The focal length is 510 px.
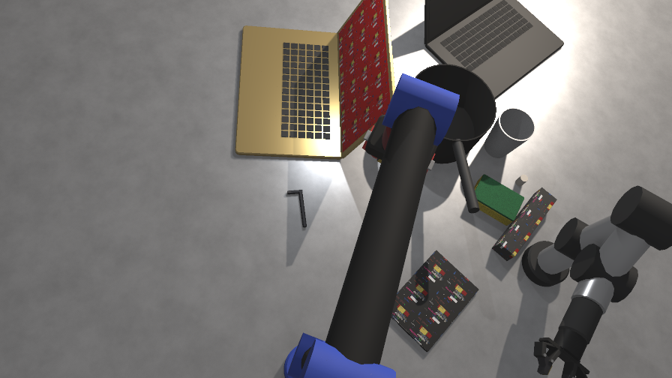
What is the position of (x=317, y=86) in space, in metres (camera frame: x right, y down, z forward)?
(-0.044, -0.243, 1.210)

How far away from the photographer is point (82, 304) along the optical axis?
0.956 metres

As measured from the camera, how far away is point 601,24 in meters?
1.449

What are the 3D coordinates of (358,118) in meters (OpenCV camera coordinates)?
(0.048, -0.151, 1.098)

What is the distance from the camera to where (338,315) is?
1.538ft

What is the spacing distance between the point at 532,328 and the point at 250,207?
0.644m

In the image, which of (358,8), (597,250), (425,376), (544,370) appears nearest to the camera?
(544,370)

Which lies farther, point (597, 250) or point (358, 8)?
point (358, 8)

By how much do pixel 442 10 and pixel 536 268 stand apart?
66.5 centimetres

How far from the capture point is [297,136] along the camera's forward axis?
1149mm

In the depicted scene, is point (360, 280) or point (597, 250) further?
point (597, 250)

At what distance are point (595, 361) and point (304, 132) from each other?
784 millimetres

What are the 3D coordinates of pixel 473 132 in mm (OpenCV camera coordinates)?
(333, -137, 1234)

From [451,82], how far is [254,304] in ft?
2.242

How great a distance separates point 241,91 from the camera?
117.5cm

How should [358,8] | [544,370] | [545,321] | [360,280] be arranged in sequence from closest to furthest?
[360,280] → [544,370] → [545,321] → [358,8]

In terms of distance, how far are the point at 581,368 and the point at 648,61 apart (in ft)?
3.281

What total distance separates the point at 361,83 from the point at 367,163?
0.180 m

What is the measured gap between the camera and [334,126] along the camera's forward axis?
1.174 metres

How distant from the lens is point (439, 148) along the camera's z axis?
1.123m

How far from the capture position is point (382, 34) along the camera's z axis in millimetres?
1063

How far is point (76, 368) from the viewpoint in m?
0.911
